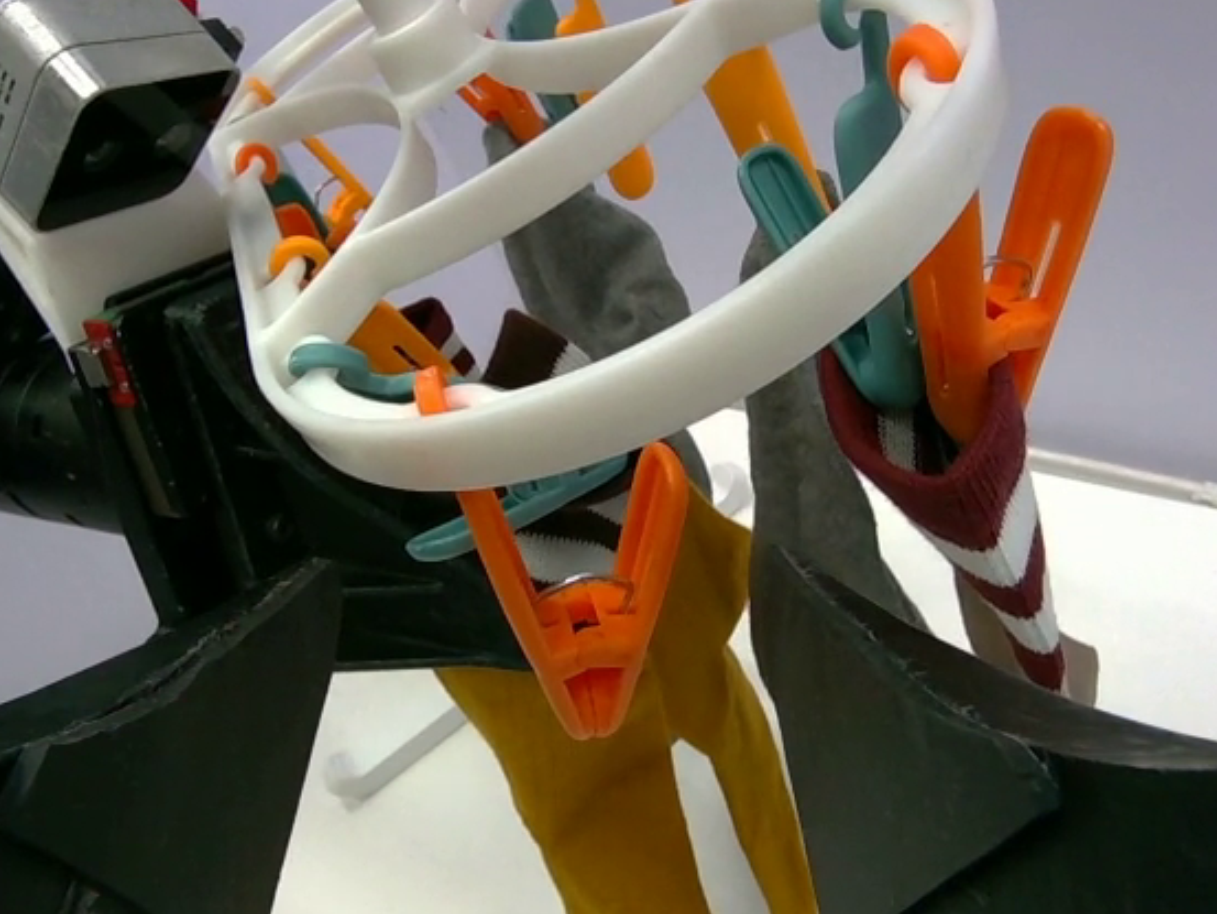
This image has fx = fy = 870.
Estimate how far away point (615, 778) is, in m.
0.260
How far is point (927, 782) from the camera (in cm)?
7.9
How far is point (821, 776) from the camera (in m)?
0.113
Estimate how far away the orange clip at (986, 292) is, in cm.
13.4
